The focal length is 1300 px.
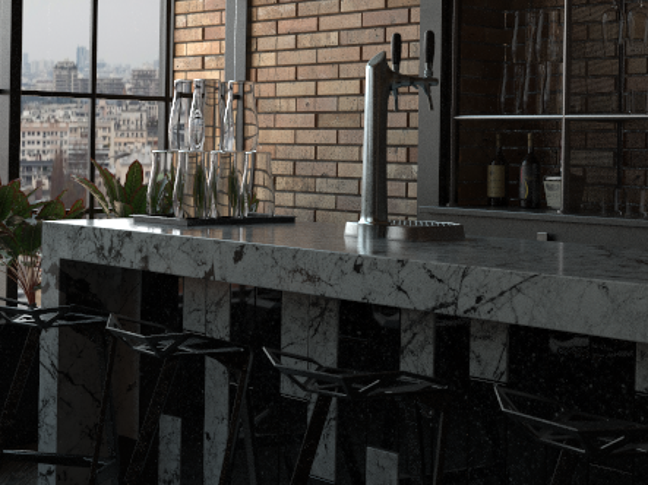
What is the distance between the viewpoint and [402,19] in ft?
17.5

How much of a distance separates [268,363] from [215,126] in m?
0.76

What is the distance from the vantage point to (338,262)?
282 cm

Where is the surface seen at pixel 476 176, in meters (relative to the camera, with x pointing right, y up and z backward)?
(0.63, 0.28, -5.37)

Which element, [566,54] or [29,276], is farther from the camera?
[29,276]

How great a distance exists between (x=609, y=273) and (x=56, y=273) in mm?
1821

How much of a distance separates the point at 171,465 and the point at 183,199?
29.2 inches

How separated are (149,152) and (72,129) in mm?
416

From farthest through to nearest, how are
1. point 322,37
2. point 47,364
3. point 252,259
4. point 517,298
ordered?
point 322,37 > point 47,364 > point 252,259 > point 517,298

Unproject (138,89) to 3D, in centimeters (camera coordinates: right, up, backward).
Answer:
(-83, 69, -579)

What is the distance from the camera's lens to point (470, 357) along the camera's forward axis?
2827 millimetres

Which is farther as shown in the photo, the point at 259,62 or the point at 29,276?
the point at 259,62

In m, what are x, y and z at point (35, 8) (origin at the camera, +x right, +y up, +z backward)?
(-1.22, 0.99, -5.43)

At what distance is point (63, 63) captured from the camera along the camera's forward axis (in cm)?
553

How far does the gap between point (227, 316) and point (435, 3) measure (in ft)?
7.22

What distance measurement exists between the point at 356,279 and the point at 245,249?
38cm

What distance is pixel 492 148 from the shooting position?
5.46 meters

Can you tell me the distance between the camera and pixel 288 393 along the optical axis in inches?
129

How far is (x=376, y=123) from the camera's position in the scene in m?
3.21

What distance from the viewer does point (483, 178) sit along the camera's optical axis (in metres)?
5.42

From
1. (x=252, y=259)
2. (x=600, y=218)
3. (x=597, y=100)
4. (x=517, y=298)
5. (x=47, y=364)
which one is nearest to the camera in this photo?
(x=517, y=298)

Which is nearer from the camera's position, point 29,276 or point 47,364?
point 47,364

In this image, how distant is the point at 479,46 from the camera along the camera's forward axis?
17.6 feet
